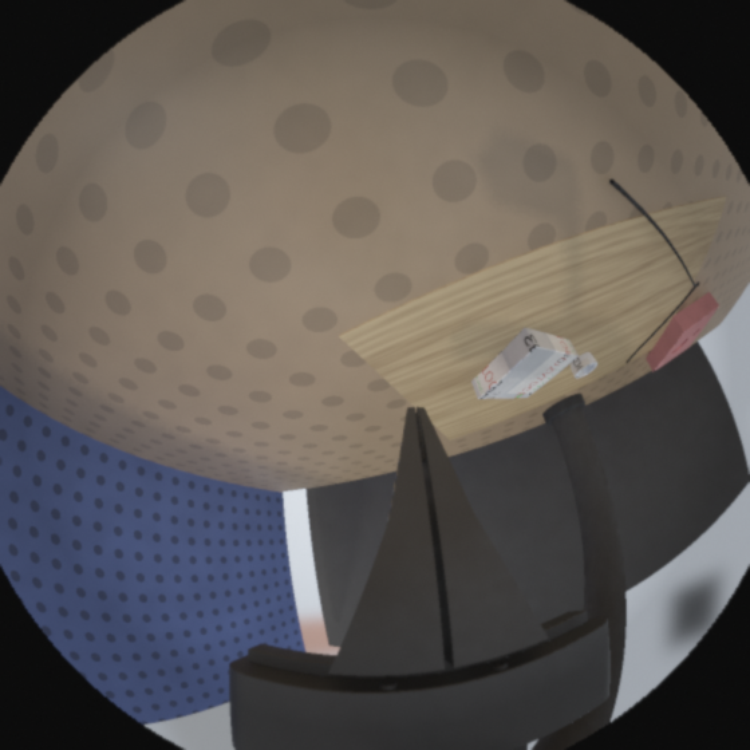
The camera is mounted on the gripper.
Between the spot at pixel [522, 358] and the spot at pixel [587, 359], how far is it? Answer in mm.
140
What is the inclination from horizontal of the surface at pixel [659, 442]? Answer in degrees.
90
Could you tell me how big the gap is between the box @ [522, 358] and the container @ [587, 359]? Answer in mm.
56
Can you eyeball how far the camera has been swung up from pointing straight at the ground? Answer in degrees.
58
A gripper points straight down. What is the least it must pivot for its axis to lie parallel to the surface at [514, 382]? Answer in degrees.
90
